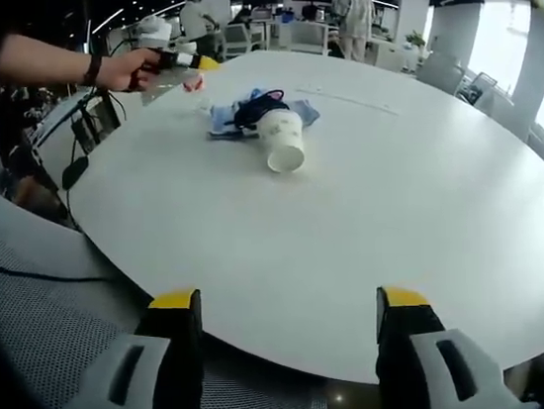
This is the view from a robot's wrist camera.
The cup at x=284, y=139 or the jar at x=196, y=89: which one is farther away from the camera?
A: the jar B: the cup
A
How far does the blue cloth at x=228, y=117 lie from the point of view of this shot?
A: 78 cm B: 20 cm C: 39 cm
C
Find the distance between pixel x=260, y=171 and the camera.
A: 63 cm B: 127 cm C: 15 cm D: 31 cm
D
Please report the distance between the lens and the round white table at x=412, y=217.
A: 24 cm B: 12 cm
A
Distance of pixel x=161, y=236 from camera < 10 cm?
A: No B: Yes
A
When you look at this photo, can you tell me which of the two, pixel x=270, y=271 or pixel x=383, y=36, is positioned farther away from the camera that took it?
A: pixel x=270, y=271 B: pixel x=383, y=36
B
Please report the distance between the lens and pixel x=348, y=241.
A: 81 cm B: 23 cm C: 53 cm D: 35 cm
B
